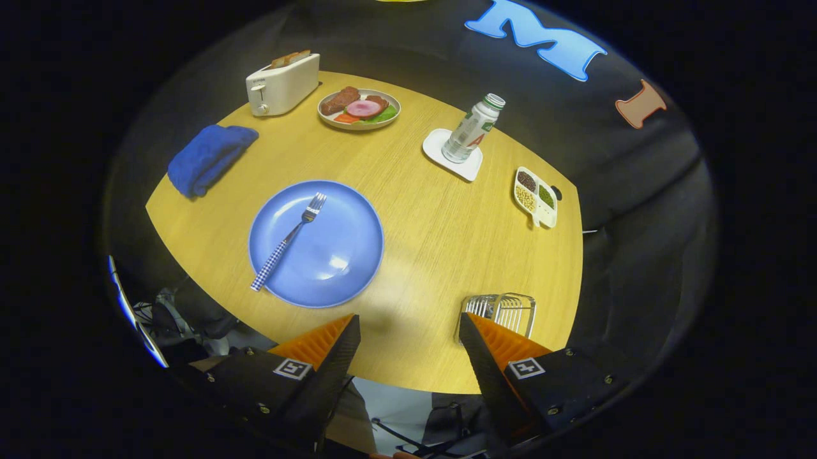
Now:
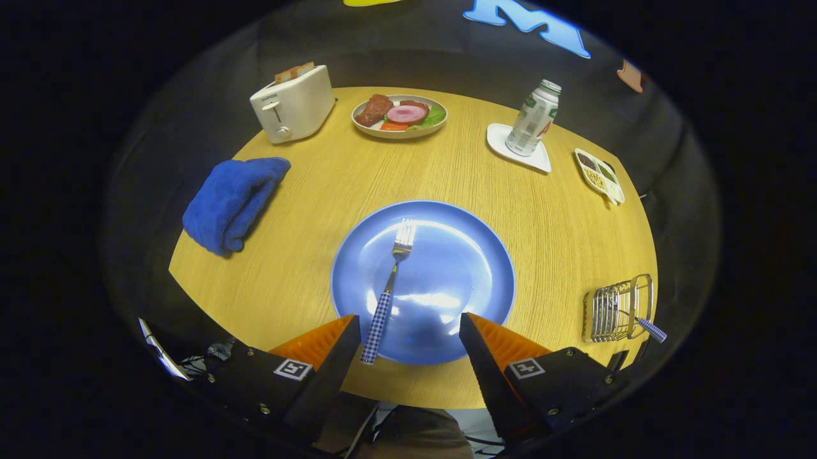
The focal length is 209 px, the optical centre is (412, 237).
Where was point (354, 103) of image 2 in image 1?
[328, 91]
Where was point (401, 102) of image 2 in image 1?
[368, 96]
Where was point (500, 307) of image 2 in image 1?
[365, 276]
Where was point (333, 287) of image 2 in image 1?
[251, 232]
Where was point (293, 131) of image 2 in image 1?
[269, 109]
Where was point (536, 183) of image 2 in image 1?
[452, 188]
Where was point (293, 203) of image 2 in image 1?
[249, 167]
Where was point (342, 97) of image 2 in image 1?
[327, 81]
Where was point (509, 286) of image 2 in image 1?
[377, 261]
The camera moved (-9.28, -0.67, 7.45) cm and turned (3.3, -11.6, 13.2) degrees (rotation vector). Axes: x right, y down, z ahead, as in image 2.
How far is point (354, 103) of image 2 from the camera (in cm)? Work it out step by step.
In image 1: (328, 91)
Lens distortion: too large to triangulate
Estimated depth ≈ 45.8 cm
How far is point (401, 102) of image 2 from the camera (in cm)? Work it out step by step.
In image 1: (368, 96)
Lens distortion: too large to triangulate
Estimated depth ≈ 40.9 cm
